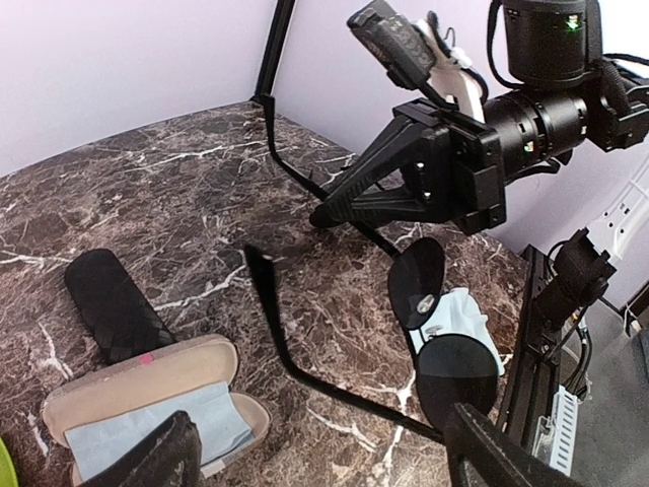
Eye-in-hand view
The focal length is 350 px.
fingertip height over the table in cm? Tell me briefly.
To bring its tips level with the table, the hand must descend 18.7 centimeters.
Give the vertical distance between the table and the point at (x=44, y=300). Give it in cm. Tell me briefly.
Relative to the table, the height of the point at (x=44, y=300) is 0.0 centimeters.
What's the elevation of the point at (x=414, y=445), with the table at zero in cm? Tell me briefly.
Measured up from the table, the point at (x=414, y=445) is at 0.0 centimeters.
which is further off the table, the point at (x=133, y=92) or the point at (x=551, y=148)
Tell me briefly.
The one that's higher is the point at (x=551, y=148).
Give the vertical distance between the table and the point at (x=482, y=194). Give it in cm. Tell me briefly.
Relative to the table, the height of the point at (x=482, y=194) is 21.6 centimeters.
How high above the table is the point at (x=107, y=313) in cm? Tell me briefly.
The point at (x=107, y=313) is 3.5 centimeters above the table.
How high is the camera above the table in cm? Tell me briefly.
The lens's height over the table is 28.4 centimeters.
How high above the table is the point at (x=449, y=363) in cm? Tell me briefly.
Relative to the table, the height of the point at (x=449, y=363) is 14.9 centimeters.
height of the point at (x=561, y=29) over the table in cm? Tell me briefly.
Measured up from the table, the point at (x=561, y=29) is at 32.5 centimeters.
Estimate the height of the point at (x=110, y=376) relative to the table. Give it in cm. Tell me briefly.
Measured up from the table, the point at (x=110, y=376) is at 6.8 centimeters.
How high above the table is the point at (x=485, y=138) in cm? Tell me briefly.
Measured up from the table, the point at (x=485, y=138) is at 24.5 centimeters.
